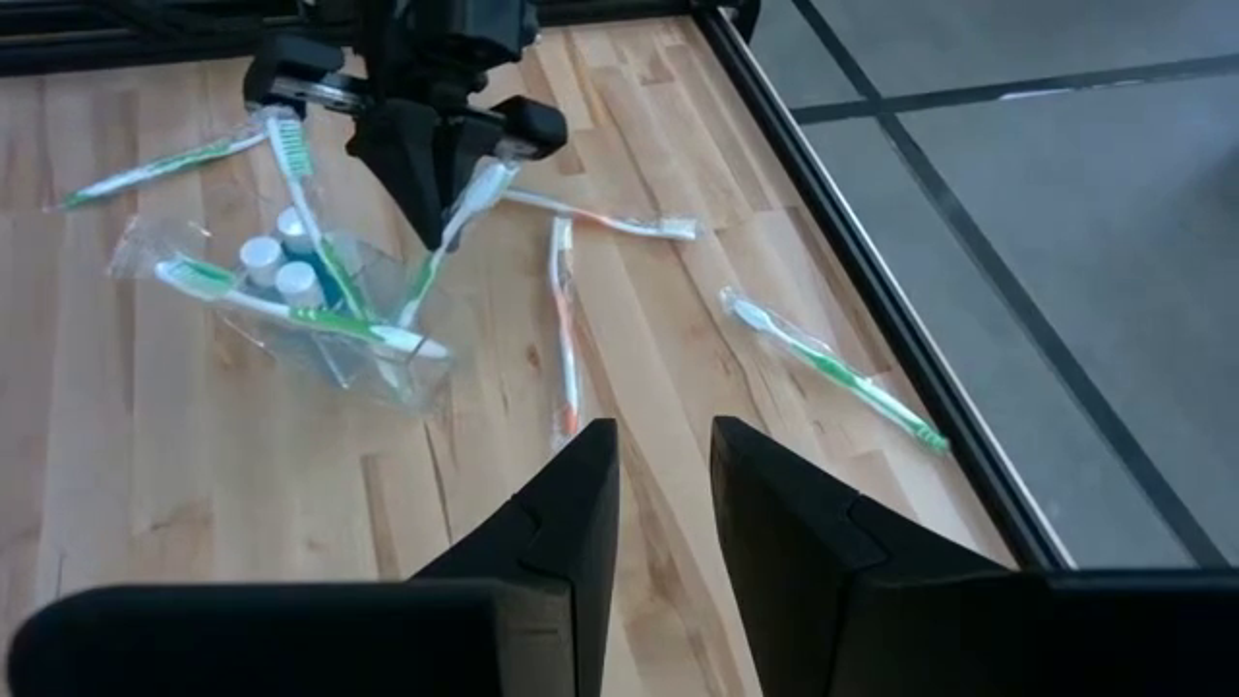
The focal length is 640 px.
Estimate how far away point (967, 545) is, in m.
0.431
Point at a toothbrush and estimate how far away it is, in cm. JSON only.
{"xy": [763, 322], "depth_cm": 48.9}
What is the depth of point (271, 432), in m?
0.409
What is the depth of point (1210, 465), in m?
1.503
